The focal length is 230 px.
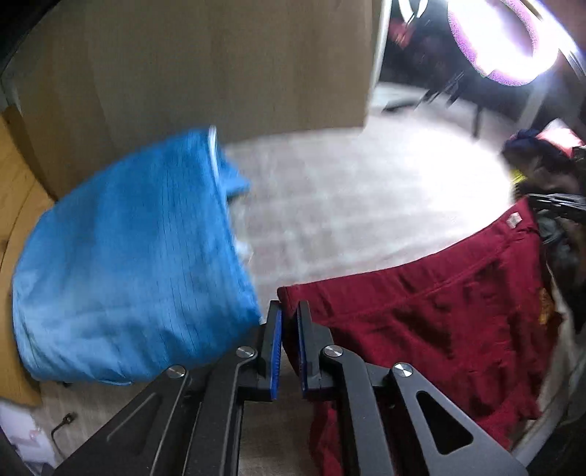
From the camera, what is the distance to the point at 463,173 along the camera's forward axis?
269mm

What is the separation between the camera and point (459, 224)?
0.219m

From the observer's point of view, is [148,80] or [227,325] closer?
[227,325]

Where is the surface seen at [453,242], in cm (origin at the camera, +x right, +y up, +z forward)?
(18.9, 0.4, 20.7)

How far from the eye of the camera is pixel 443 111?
0.388 meters

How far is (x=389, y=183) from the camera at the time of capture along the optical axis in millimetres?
248

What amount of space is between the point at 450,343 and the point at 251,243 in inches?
7.87

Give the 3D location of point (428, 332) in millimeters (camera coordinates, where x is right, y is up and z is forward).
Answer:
(108, -67, 140)

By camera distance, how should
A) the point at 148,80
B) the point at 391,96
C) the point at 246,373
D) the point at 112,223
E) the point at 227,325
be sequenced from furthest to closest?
1. the point at 391,96
2. the point at 148,80
3. the point at 112,223
4. the point at 227,325
5. the point at 246,373

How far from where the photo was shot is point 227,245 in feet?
0.454

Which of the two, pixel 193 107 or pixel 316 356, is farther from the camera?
pixel 193 107

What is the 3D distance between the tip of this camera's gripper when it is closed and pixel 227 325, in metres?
0.038

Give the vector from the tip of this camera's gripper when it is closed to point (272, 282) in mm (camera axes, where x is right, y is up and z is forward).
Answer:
(-14, 3, 60)

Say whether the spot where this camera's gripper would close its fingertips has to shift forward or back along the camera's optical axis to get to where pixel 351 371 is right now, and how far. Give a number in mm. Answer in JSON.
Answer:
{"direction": "back", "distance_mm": 67}

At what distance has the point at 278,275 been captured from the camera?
0.634 ft

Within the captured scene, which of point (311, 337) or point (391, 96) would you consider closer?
point (311, 337)

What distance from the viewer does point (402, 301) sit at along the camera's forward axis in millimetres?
152

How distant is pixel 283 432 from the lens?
128 millimetres

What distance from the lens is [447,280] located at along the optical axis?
0.159 m

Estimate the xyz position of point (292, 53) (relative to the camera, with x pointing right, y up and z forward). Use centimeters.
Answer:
(0.5, 24.9, 21.2)

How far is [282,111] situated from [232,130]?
0.249 feet

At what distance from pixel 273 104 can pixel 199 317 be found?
279 mm

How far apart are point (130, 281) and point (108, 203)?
0.315 feet

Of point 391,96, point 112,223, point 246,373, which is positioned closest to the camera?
point 246,373

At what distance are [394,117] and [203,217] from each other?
39.1cm

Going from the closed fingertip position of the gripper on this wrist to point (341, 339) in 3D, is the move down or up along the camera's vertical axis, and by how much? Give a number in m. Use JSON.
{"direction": "down", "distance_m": 0.027}

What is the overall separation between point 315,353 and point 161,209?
15.0 cm
